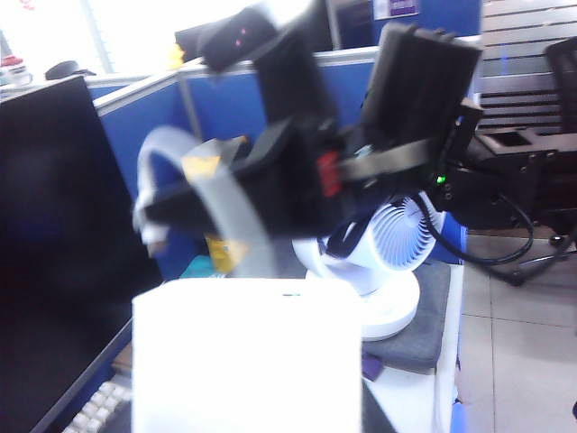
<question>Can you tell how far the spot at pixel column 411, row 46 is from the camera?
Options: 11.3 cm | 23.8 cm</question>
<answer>23.8 cm</answer>
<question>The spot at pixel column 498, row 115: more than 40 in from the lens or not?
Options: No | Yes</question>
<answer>Yes</answer>
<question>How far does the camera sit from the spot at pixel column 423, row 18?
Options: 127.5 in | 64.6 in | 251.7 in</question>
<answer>64.6 in</answer>
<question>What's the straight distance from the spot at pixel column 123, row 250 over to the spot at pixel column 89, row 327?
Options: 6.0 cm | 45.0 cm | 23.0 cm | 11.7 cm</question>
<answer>11.7 cm</answer>
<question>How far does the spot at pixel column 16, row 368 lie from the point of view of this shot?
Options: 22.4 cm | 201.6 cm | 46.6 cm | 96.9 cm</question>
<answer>46.6 cm</answer>
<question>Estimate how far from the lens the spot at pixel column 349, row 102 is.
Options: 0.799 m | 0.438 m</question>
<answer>0.799 m</answer>
